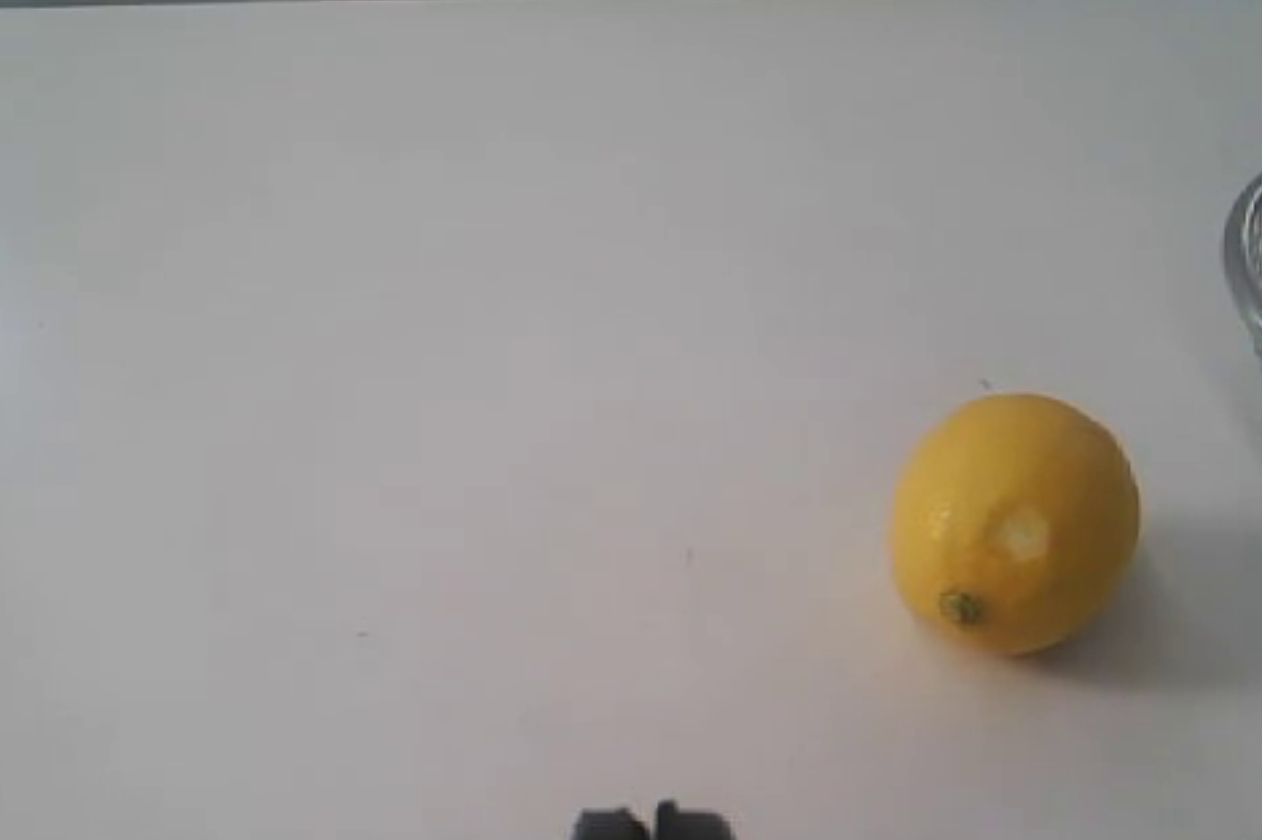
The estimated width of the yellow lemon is 2.1 inches.
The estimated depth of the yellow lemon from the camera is 11.2 inches.
